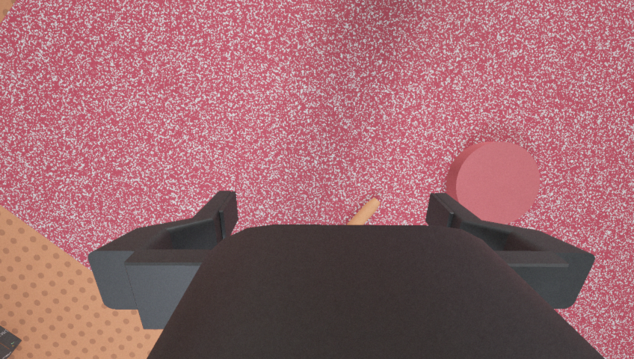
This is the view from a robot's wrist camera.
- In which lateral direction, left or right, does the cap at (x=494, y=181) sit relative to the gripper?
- Right.
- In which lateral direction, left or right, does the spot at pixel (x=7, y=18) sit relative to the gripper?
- Left.
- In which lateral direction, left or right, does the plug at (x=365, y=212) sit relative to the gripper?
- Right.
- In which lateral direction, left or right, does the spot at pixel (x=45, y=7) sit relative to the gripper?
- Left.
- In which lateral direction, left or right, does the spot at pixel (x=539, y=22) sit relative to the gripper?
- Right.
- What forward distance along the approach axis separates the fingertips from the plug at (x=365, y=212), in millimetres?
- 68 mm.
